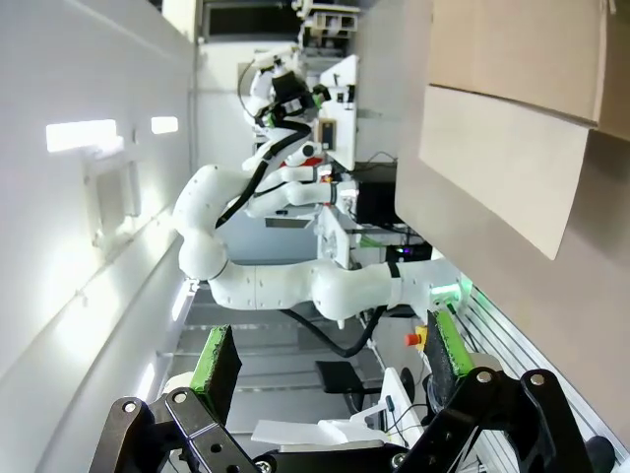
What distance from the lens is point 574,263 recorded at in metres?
0.356

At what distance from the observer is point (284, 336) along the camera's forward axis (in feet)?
16.291

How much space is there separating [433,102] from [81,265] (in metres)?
2.943

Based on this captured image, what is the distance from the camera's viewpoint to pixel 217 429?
0.283ft

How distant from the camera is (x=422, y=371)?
2.691 m

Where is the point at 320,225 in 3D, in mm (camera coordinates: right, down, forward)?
(36, -144, 2698)

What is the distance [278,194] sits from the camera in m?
2.112

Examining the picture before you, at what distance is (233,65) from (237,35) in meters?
0.518

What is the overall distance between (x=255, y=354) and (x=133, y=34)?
4.196m

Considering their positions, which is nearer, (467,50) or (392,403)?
(467,50)

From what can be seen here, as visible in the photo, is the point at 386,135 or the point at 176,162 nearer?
the point at 386,135

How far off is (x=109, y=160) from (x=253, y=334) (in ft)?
10.150

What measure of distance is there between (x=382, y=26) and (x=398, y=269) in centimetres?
343.5

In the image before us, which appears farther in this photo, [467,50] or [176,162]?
[176,162]

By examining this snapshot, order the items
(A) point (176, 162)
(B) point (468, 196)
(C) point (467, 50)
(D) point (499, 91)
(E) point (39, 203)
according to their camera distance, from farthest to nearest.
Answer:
1. (A) point (176, 162)
2. (E) point (39, 203)
3. (B) point (468, 196)
4. (C) point (467, 50)
5. (D) point (499, 91)

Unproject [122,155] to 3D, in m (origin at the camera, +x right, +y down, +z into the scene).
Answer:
(-1.970, -0.908, 3.222)

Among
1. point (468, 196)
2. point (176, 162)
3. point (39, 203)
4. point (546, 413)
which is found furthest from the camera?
point (176, 162)

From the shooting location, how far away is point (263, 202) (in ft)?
7.080

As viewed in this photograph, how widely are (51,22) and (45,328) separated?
7.321 ft

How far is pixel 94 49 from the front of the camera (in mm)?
2399

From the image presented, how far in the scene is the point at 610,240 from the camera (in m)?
0.295

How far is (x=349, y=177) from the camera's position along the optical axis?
79.38 inches

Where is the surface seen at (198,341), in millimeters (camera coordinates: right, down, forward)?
(-1703, 1409, 4898)
